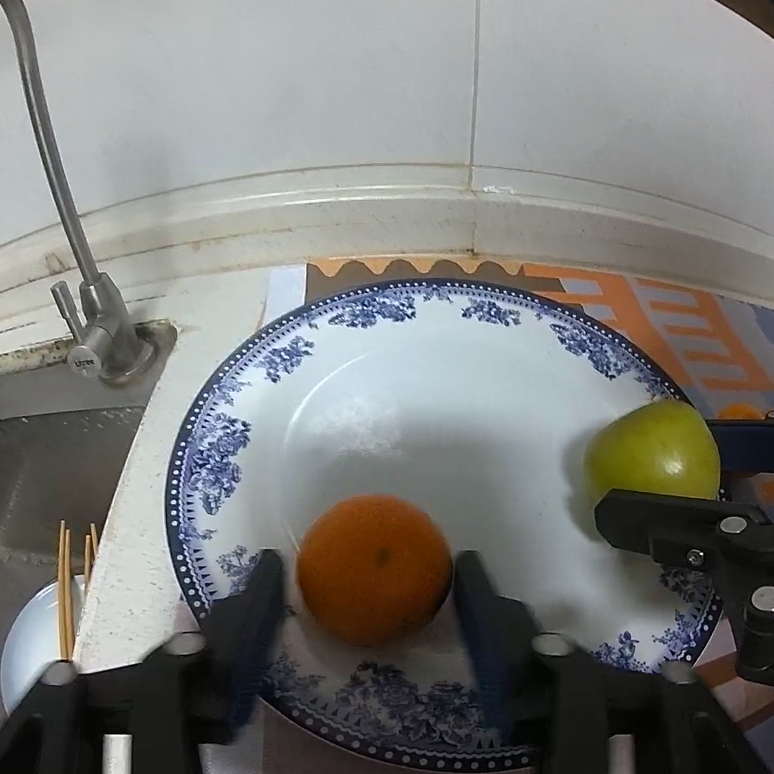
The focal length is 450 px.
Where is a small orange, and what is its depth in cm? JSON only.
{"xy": [375, 559], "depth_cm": 9.6}
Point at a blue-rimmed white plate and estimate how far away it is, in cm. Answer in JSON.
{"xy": [463, 399], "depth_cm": 18.1}
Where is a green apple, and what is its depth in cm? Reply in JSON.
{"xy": [660, 448], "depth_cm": 11.0}
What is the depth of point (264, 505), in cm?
14.7
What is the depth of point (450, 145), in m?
0.23
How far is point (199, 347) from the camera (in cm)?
22.1
